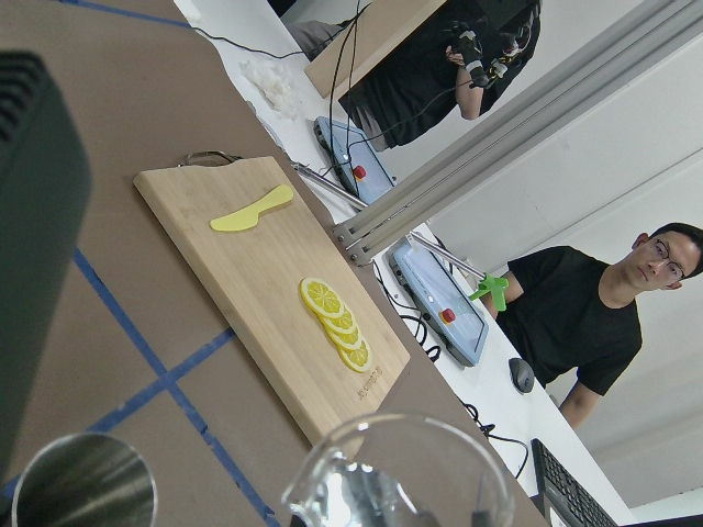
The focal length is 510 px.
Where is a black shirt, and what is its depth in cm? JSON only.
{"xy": [560, 326], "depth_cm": 171.0}
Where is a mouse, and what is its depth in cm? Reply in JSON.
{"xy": [521, 370], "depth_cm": 129.0}
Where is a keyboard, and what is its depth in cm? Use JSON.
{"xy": [577, 507], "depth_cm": 110.3}
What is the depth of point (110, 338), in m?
0.377
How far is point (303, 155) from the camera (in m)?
1.044
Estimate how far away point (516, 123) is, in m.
0.600
